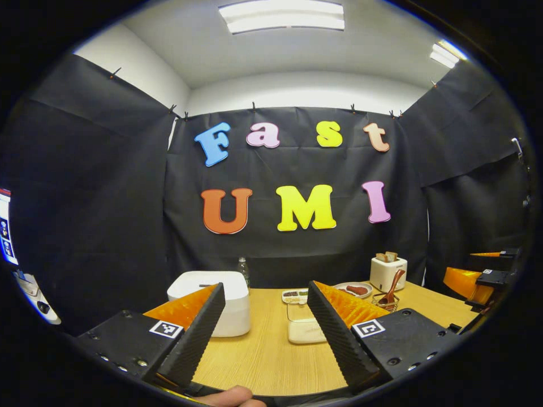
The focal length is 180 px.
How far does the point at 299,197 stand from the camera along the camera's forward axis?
1010 mm

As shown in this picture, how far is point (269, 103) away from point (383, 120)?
0.849m

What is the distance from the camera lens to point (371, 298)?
1.784 ft

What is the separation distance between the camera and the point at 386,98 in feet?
4.127

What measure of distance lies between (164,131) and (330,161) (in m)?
1.107

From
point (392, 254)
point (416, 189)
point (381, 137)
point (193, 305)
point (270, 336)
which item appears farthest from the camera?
point (381, 137)

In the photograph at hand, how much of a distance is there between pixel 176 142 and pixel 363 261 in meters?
1.465

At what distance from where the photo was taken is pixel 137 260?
70.2cm

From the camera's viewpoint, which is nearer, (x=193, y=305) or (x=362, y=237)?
(x=193, y=305)

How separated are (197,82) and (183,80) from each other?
203 mm

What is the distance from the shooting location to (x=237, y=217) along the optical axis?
38.98 inches

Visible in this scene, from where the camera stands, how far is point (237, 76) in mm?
1752

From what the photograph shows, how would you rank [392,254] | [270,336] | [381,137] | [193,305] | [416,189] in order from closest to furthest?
[193,305]
[270,336]
[392,254]
[416,189]
[381,137]

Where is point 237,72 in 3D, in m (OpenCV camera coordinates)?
(-0.437, -1.886, 1.679)

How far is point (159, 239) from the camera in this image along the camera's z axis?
2.863ft

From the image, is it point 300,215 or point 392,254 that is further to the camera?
point 300,215

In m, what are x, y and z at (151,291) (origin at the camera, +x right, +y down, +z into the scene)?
(-0.659, 0.540, 0.711)

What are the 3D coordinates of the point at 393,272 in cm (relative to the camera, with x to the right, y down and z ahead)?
(47.5, 30.1, 53.5)

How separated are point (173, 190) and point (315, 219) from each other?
0.860 m

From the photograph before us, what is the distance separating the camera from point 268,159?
1.061 meters

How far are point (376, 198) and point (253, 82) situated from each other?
6.460 feet

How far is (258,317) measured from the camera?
0.501 m

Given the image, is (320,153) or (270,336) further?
(320,153)
